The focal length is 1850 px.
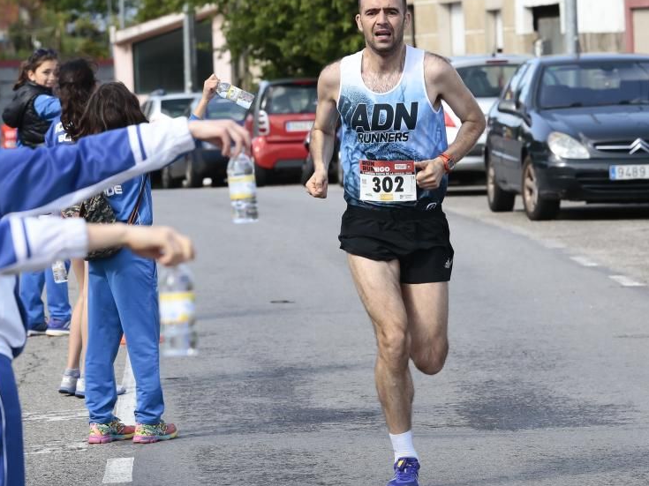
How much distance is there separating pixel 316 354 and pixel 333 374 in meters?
0.77

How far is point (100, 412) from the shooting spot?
8193 mm

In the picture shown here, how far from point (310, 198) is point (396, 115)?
1697 centimetres

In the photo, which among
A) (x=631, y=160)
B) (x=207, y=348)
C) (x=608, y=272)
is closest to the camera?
(x=207, y=348)

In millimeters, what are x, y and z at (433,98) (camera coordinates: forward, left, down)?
(7136, -419, -559)

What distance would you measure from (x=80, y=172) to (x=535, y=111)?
577 inches

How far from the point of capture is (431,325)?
23.5 feet

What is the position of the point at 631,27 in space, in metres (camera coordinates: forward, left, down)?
(31.01, -5.15, -3.61)

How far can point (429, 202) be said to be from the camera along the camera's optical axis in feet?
23.6

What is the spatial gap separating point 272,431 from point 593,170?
10074mm

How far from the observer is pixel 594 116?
18.4m

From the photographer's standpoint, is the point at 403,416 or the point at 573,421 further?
the point at 573,421

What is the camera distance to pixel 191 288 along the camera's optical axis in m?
4.19

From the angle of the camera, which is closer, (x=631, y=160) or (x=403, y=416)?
(x=403, y=416)

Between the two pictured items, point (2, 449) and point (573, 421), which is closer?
point (2, 449)

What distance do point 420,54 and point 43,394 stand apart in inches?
136

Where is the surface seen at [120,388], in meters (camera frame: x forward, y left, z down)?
(9.66, 1.07, 0.76)

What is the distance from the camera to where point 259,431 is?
27.6 feet

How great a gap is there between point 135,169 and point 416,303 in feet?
9.19

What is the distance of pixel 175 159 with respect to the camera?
461cm

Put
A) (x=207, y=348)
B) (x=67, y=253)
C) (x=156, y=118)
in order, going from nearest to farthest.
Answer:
(x=67, y=253) → (x=156, y=118) → (x=207, y=348)

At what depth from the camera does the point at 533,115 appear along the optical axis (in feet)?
61.7

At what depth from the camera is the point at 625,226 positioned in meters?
18.2
